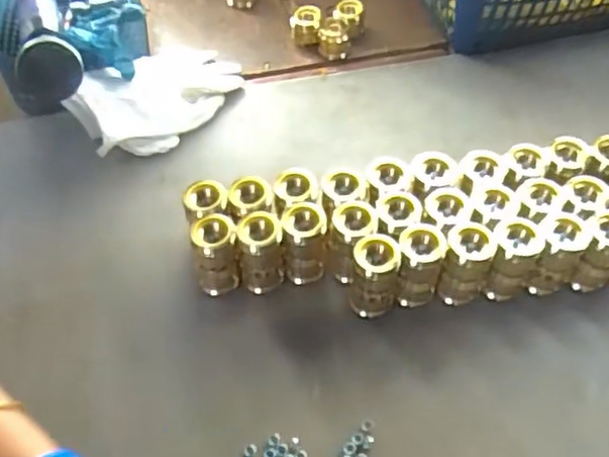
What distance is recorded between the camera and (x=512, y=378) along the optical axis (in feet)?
1.430

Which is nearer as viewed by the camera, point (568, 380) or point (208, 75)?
point (568, 380)

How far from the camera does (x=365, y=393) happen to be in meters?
0.432

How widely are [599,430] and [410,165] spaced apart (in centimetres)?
21.4

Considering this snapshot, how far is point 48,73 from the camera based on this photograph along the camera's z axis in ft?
1.599

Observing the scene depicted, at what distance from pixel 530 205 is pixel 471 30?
0.753ft

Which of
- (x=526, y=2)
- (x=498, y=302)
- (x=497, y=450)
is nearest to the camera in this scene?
(x=497, y=450)

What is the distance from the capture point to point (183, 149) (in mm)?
571

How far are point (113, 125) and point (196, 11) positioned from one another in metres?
0.238

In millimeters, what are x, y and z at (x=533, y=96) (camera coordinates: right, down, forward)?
(206, -118, 586)

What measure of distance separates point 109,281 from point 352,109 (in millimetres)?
266

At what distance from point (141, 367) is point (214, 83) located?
27.5cm

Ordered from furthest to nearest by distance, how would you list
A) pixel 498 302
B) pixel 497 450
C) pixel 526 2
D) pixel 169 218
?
pixel 526 2 > pixel 169 218 > pixel 498 302 > pixel 497 450

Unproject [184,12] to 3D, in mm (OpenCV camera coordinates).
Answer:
(-133, -239, 713)

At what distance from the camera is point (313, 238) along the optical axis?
44.8 centimetres

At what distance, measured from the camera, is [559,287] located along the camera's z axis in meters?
0.482

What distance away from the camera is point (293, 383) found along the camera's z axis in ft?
1.441

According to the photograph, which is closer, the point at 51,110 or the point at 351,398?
the point at 351,398

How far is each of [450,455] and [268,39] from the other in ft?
1.474

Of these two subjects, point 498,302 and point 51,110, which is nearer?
point 498,302

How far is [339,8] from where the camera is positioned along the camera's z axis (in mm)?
640

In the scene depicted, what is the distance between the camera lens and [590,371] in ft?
1.426

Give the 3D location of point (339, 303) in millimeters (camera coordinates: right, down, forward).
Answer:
(26, 55, 476)
